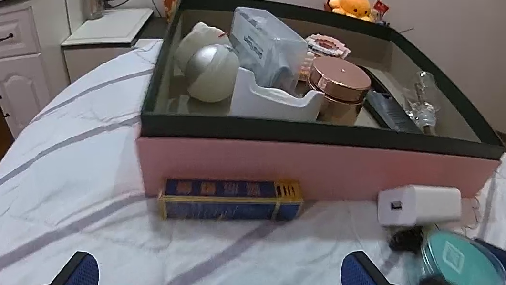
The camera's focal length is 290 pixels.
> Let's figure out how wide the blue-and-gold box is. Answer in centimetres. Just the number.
2.2
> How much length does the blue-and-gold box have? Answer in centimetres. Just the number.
8.0
